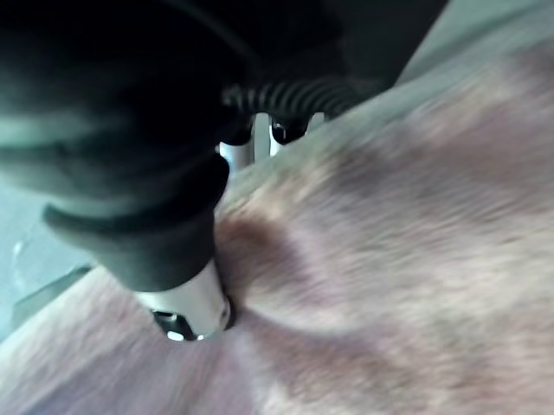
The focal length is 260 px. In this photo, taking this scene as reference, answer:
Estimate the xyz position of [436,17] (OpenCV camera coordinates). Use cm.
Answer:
(4.9, -5.9, 7.4)

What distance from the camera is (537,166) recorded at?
0.10 metres

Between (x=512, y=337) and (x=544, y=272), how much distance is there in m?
0.03

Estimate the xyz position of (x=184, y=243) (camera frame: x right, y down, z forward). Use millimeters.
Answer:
(-26, 8, 79)

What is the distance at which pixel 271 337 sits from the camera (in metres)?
0.12

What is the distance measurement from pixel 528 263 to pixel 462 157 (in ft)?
0.17

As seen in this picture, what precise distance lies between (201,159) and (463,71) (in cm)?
11.2

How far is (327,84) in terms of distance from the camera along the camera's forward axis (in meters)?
0.09

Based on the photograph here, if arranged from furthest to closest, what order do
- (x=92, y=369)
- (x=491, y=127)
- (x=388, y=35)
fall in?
(x=92, y=369), (x=491, y=127), (x=388, y=35)

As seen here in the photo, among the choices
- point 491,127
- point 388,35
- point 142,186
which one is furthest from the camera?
point 491,127

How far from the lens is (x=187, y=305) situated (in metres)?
0.10

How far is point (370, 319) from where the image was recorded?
0.367ft

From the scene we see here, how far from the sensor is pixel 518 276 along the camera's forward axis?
108 millimetres

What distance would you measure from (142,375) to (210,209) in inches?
4.09

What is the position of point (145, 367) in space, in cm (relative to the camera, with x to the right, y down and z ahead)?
(-6.1, 7.3, 12.6)

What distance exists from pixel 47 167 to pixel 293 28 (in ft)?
0.21

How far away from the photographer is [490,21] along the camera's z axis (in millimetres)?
115

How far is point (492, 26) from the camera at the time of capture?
111mm

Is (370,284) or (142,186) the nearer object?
(142,186)

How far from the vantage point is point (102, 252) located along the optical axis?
69 millimetres

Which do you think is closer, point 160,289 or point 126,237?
point 126,237

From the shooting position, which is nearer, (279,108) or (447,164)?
(279,108)

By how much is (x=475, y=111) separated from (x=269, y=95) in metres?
0.09
